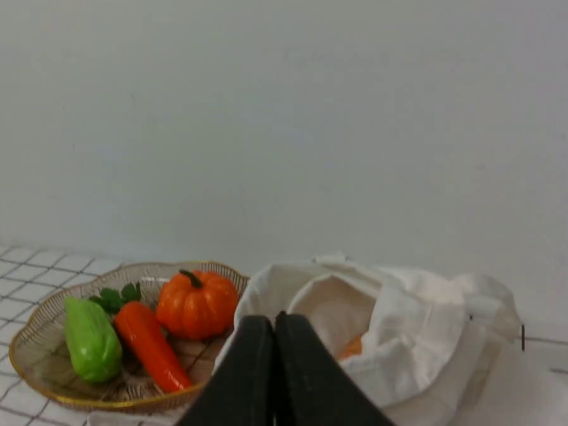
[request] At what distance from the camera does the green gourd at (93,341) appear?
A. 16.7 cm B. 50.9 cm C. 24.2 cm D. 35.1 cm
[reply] B
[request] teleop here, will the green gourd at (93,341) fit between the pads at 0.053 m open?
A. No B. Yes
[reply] B
